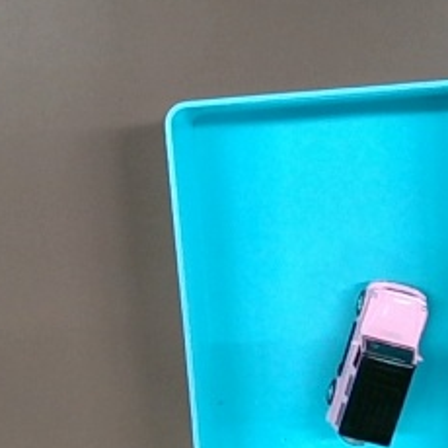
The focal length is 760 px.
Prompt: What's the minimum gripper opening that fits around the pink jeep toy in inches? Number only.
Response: 2.1

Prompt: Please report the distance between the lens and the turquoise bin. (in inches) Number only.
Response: 23.5

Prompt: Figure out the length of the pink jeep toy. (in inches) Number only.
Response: 5.0

